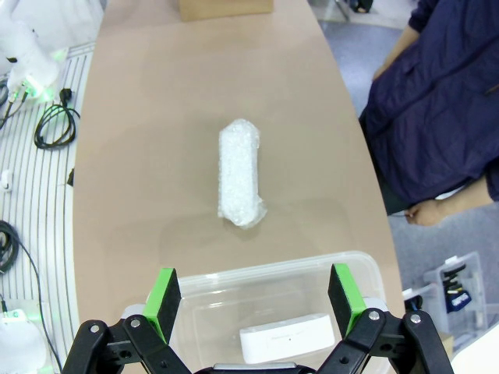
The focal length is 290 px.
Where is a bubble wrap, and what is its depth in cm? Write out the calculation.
Position in the image: (242, 206)
Opposite edges: (219, 174), (256, 174)
Size in pixels = 256 - 219 = 37 px
True size: about 5.7 cm
Depth = focal length * true size / size in pixels = 290 * 5.7 / 37 = 44.7 cm
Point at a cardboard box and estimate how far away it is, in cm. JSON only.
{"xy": [195, 11], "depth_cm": 60.7}
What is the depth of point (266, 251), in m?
0.47
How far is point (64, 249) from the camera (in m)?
0.58
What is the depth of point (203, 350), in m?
0.42
